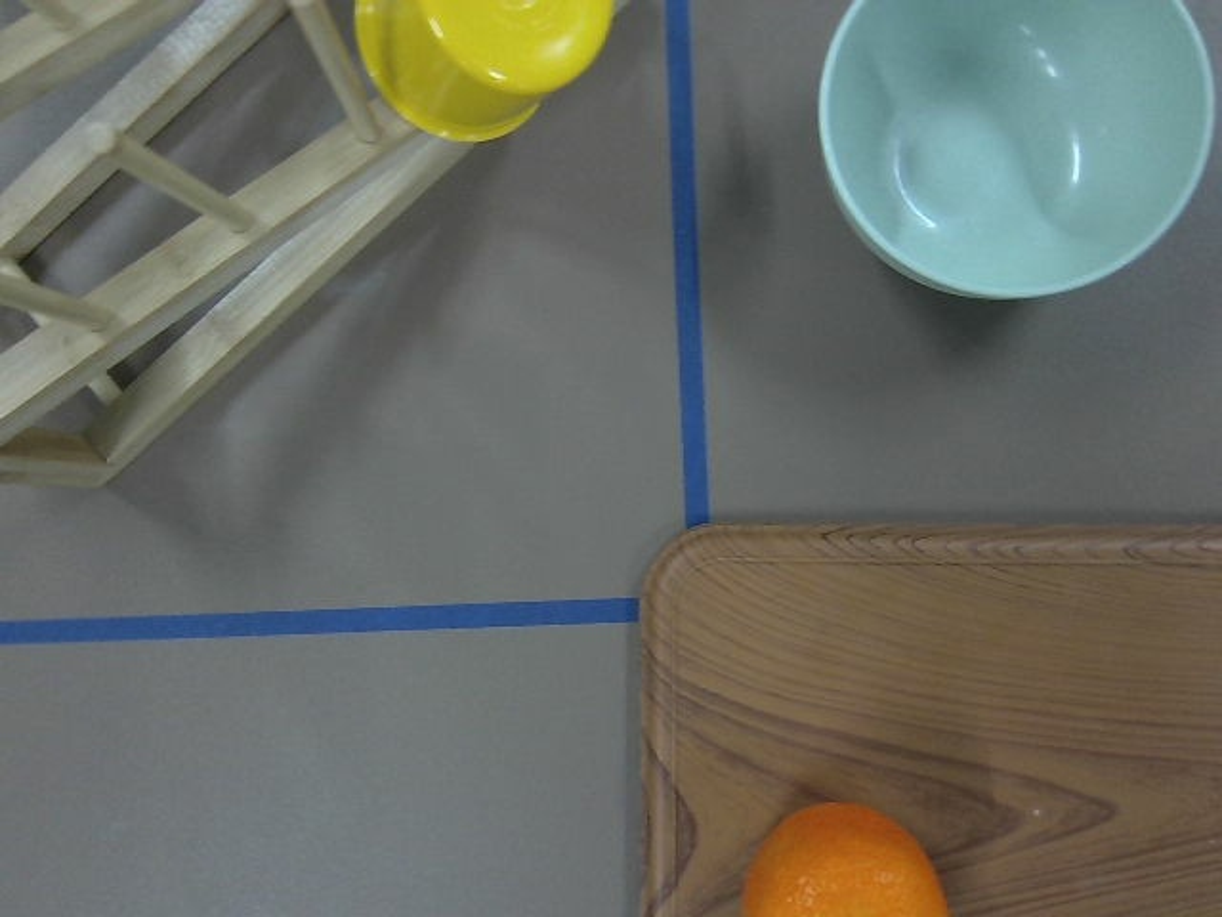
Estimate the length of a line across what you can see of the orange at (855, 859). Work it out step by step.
Physical size ≈ 6.1 cm
Edge pixels: (753, 859), (928, 859)
Size in the image = 928 − 753 = 175 px
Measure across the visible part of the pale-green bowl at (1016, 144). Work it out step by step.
Physical size ≈ 13.1 cm
Edge pixels: (823, 149), (1207, 149)
Size in the image = 1207 − 823 = 384 px
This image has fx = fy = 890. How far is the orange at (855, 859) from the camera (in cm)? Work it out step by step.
Depth = focal length × physical size / size in the image = 890 × 6.1 / 175 = 31.0 cm
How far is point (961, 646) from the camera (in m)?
0.345
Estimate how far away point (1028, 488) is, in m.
0.358
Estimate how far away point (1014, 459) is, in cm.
35.9
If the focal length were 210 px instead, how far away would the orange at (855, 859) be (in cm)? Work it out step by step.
Depth = focal length × physical size / size in the image = 210 × 6.1 / 175 = 7.3 cm
